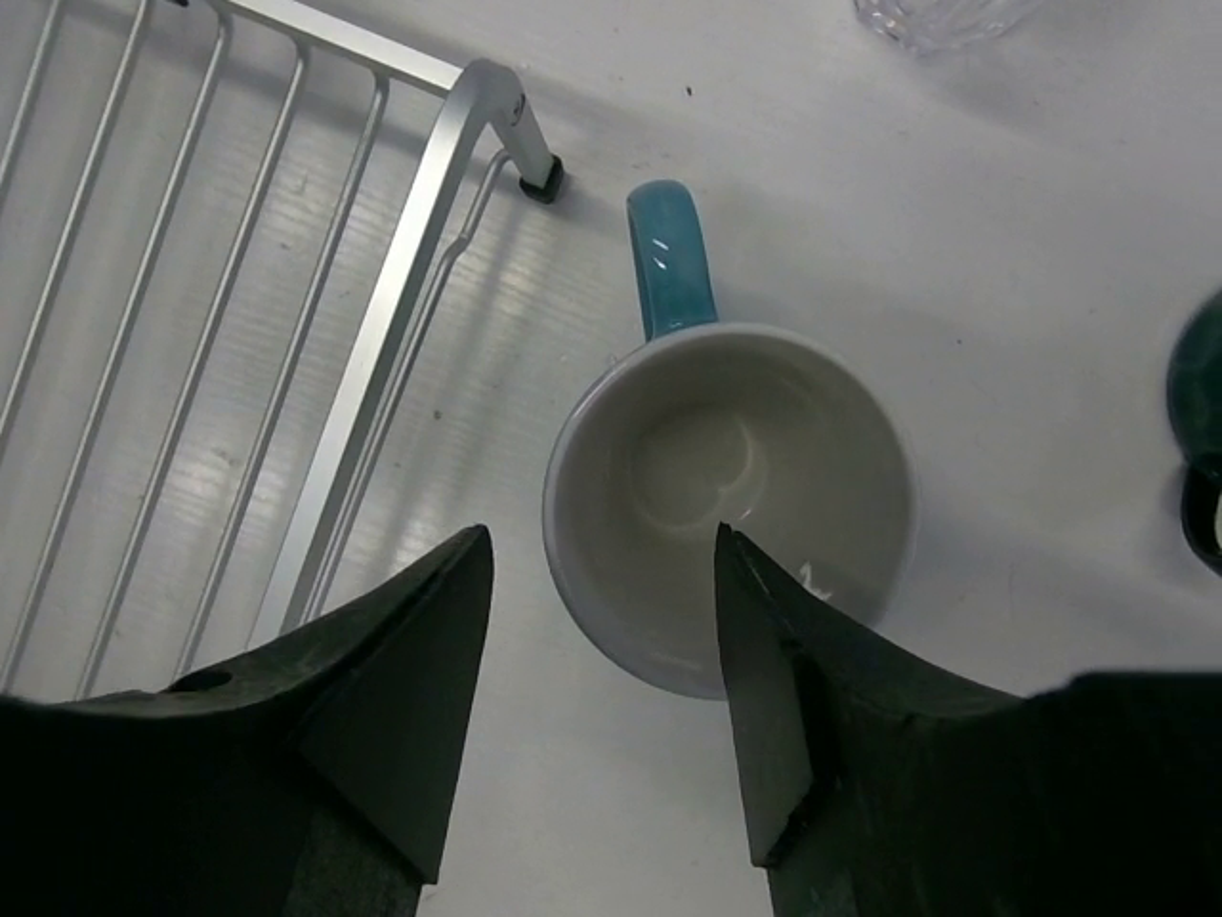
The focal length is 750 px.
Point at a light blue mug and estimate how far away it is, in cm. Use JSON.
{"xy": [701, 459], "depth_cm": 22.6}
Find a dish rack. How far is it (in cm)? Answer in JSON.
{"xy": [121, 243], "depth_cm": 25.8}
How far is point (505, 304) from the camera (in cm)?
25.9
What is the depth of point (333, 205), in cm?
25.6
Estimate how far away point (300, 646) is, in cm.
8.8
